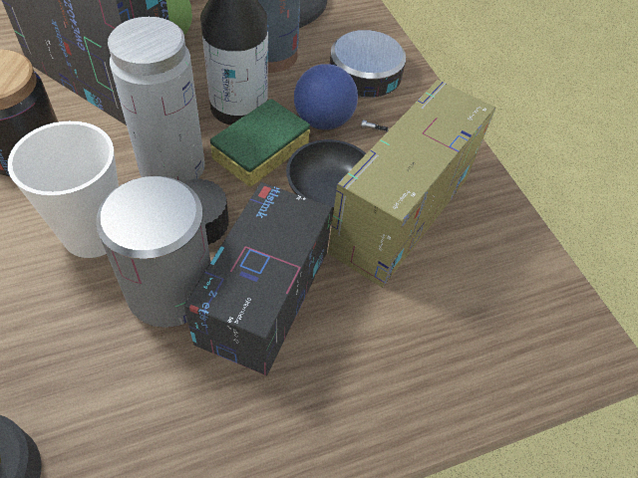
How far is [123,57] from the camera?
437 mm

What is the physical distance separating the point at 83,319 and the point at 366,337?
235 mm

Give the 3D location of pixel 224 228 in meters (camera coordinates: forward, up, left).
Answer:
(0.531, 0.010, 0.087)

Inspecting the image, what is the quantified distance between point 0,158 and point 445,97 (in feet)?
1.343

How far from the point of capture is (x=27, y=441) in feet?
1.272

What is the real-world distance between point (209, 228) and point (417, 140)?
0.194 m

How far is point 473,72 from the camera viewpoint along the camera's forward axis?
175.5cm

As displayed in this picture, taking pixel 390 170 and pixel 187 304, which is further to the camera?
pixel 390 170

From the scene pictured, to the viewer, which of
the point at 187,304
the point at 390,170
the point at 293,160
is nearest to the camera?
the point at 187,304

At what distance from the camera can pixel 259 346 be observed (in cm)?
41.6

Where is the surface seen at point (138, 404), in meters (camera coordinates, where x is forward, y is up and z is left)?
(0.436, -0.126, 0.137)

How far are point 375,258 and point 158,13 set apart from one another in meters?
0.291

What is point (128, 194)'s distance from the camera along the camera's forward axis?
41.4 centimetres

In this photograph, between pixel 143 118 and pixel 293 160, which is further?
pixel 293 160

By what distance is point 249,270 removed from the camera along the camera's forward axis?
433mm

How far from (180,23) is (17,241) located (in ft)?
1.006

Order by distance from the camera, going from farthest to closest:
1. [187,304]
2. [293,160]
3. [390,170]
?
[293,160], [390,170], [187,304]

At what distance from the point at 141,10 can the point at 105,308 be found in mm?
257

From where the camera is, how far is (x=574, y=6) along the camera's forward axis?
1999 mm

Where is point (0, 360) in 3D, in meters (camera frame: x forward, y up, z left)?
(0.449, -0.096, 0.250)

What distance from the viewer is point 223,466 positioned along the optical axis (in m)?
0.415

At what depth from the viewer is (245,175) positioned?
558 mm
